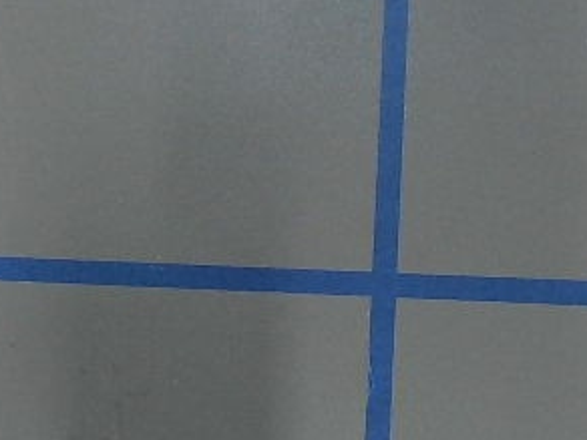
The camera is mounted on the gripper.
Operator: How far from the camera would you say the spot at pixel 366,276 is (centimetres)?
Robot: 37.4 cm
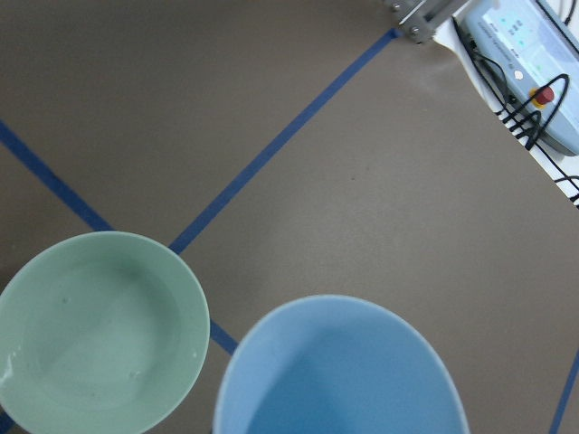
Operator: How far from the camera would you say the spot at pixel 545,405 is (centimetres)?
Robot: 41.3 cm
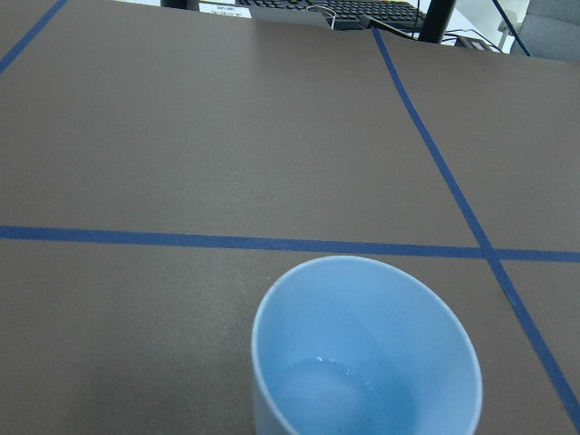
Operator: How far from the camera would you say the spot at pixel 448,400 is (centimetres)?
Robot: 14.5 cm
